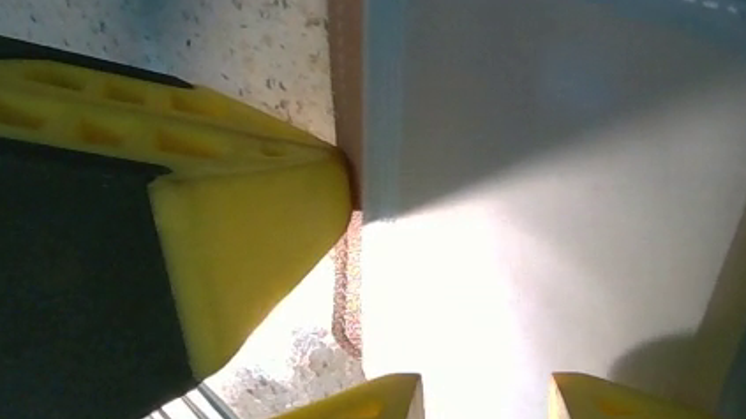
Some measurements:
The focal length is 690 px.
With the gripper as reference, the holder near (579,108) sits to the right.
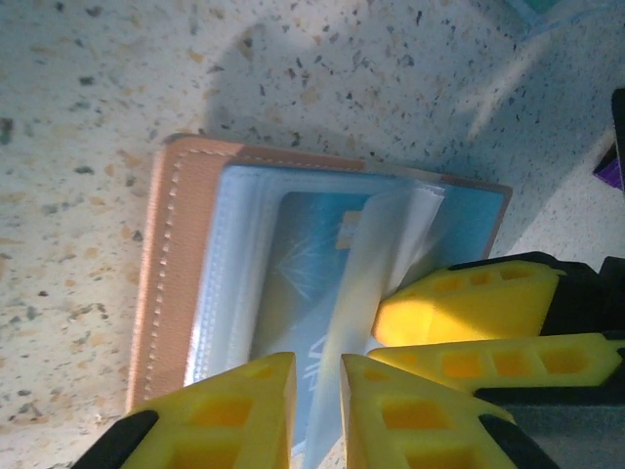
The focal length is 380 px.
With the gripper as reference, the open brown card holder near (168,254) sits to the left.
